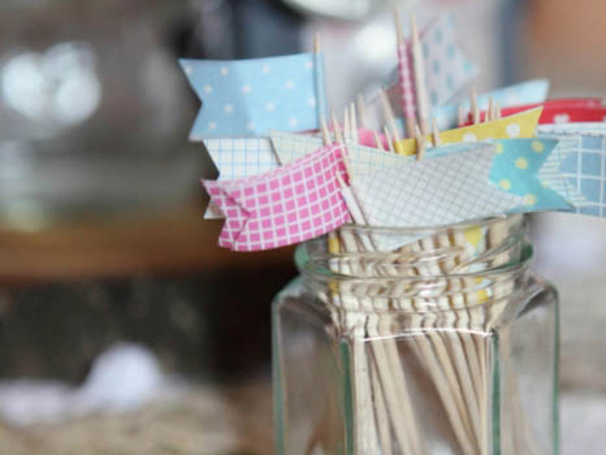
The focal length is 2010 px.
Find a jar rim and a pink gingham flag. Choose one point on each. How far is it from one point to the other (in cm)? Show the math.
Jar rim: pixel (419, 235), depth ≈ 30.4 cm
Pink gingham flag: pixel (282, 203), depth ≈ 29.8 cm
Difference across the image ≈ 2.1 cm
Depth difference = 30.4 - 29.8 = 0.6 cm
Distance = sqrt(difference across the image^2 + depth difference^2) = sqrt(2.1^2 + 0.6^2) = 2.2 cm
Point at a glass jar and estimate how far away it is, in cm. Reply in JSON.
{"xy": [416, 411], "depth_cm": 31.4}
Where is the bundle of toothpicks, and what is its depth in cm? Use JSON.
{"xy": [405, 259], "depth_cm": 30.7}
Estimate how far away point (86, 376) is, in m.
0.42
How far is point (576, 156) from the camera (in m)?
0.30
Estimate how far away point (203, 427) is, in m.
0.40
